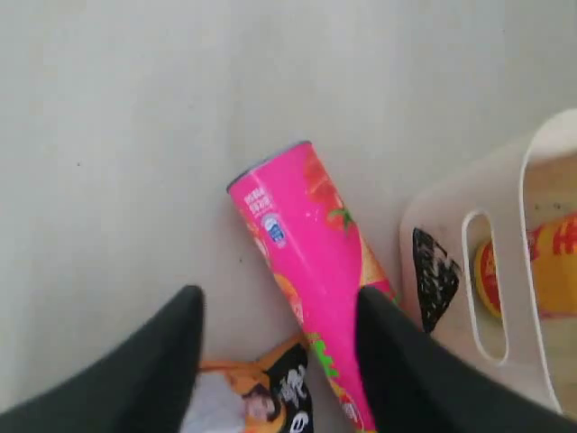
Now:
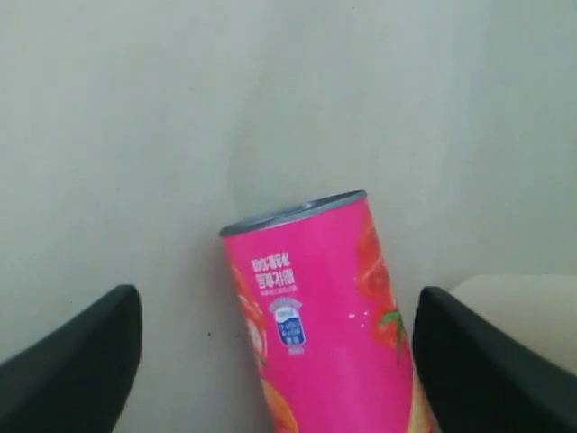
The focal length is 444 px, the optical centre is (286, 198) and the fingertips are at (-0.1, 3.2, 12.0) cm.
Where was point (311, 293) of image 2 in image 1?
[280, 206]
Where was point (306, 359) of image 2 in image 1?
[288, 247]
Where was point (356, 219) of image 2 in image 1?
[300, 157]
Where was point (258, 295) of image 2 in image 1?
[253, 218]
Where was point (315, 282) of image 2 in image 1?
[281, 199]
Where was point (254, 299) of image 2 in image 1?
[252, 222]
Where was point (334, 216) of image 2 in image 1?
[285, 157]
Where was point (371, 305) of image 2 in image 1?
[320, 206]
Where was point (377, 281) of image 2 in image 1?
[322, 192]
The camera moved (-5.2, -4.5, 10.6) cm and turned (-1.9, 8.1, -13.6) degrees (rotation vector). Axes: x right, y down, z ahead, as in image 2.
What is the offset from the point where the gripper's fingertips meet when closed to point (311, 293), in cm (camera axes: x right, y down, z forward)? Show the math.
In image 1: (280, 206)
Lens distortion: small
Corrected for the turn = (280, 206) rotated by (1.9, -8.1, 13.6) degrees = (217, 182)
Parallax in y = 182 − 293 = -111 px
Pixels from centre = 182 − 198 = -16 px
Depth = (focal length × move down − pixels from centre × move ahead) ÷ parallax = (444 × (-4.5) − (-16) × 10.6) ÷ (-111) = (-1998 − (-169.6)) ÷ (-111) = -1828.4 ÷ (-111) = 16.5 cm
Right of the camera = (x − centre x) × depth ÷ focal length = (311 − 286) × 16.5 ÷ 444 = 0.9 cm
Down from the camera = (y − centre y) × depth ÷ focal length = (293 − 198) × 16.5 ÷ 444 = 3.5 cm
From the fingertips = (right, down, depth) − fingertips = (0.9, 3.5, 16.5) − (-0.1, 3.2, 12.0) = (1.0, 0.3, 4.5) cm
Between the fingers? no
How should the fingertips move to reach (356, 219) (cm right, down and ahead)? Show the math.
In image 1: (300, 157)
Lens distortion: small
Corrected for the turn = (300, 157) rotated by (1.9, -8.1, 13.6) degrees = (249, 139)
Parallax in x = 249 − 356 = -107 px
Pixels from centre = 249 − 286 = -37 px
Depth = (focal length × move right − pixels from centre × move ahead) ÷ parallax = (444 × (-5.2) − (-37) × 10.6) ÷ (-107) = (-2308.8 − (-392.2)) ÷ (-107) = -1916.6 ÷ (-107) = 17.9 cm
Right of the camera = (x − centre x) × depth ÷ focal length = (356 − 286) × 17.9 ÷ 444 = 2.8 cm
Down from the camera = (y − centre y) × depth ÷ focal length = (219 − 198) × 17.9 ÷ 444 = 0.8 cm
From the fingertips = (right, down, depth) − fingertips = (2.8, 0.8, 17.9) − (-0.1, 3.2, 12.0) = (2.9, -2.4, 5.9) cm
Between the fingers? no
